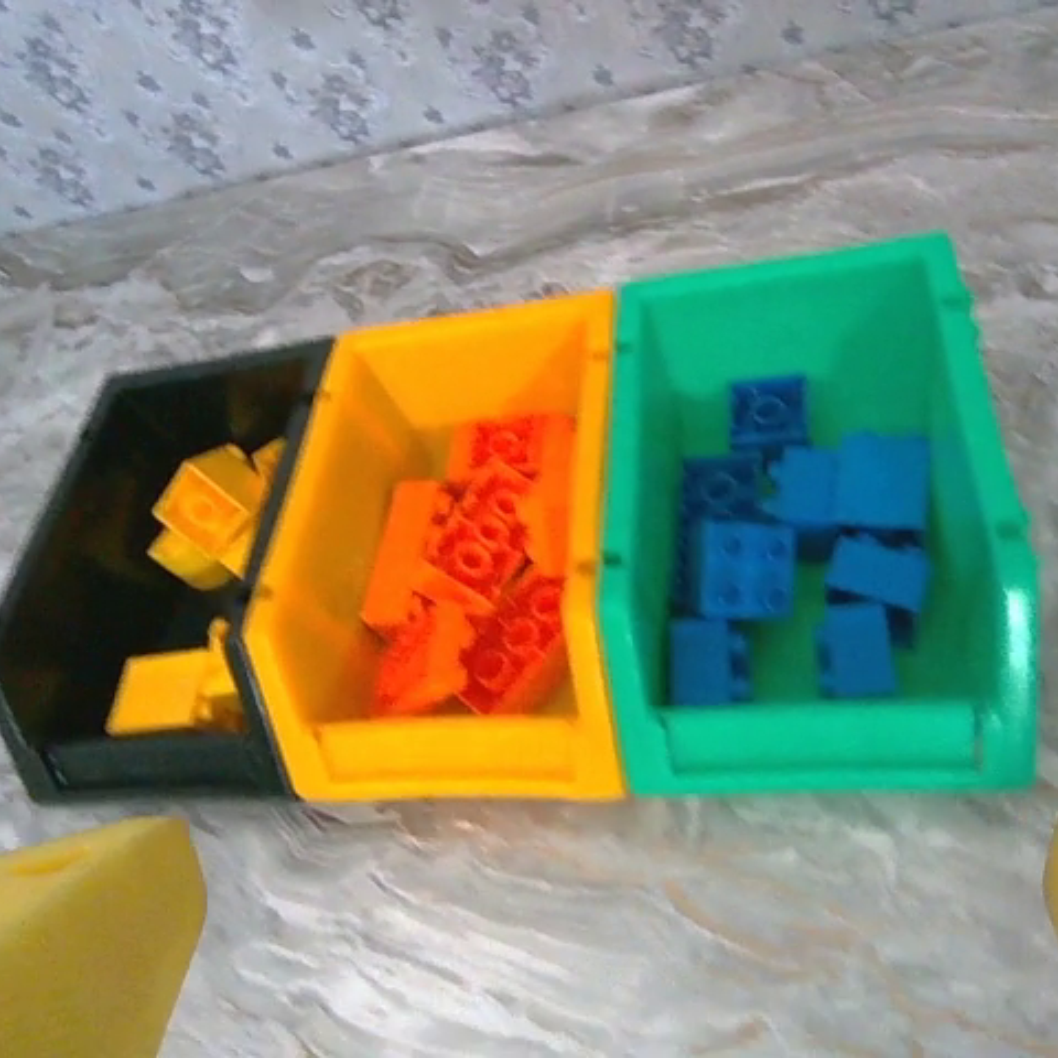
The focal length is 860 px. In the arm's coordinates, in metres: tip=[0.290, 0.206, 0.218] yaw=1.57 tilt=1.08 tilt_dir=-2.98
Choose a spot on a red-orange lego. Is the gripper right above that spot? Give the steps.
Red-orange lego: pixel (516, 660)
Spot straight below the gripper: (828, 1027)
Error right in the picture ≈ -0.093 m
Error up in the picture ≈ 0.121 m
Picture right, in the arm's axes = (cos(yaw), sin(yaw)) = (cos(1.57), sin(1.57)) = (0.001, 1.000)
Picture up, in the arm's axes = (-sin(yaw), cos(yaw)) = (-1.000, 0.001)
Move = error right × picture right + error up × picture up = -0.093 × (0.001, 1.000) + 0.121 × (-1.000, 0.001) = (-0.121, -0.093) m
Goal = tip + move = (0.290, 0.206) + (-0.121, -0.093) = (0.169, 0.113) m
Length of the move = √((-0.121)² + (-0.093)²) = 0.153 m
Lined up (within 0.02 m)? 0.153 ≥ 0.02, so no
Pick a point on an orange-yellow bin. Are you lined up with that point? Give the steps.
Orange-yellow bin: pixel (400, 384)
Spot straight below the gripper: (828, 1027)
Error right in the picture ≈ -0.135 m
Error up in the picture ≈ 0.237 m
Picture right, in the arm's axes = (cos(yaw), sin(yaw)) = (cos(1.57), sin(1.57)) = (0.001, 1.000)
Picture up, in the arm's axes = (-sin(yaw), cos(yaw)) = (-1.000, 0.001)
Move = error right × picture right + error up × picture up = -0.135 × (0.001, 1.000) + 0.237 × (-1.000, 0.001) = (-0.237, -0.135) m
Goal = tip + move = (0.290, 0.206) + (-0.237, -0.135) = (0.053, 0.071) m
Length of the move = √((-0.237)² + (-0.135)²) = 0.273 m
Lined up (within 0.02 m)? 0.273 ≥ 0.02, so no
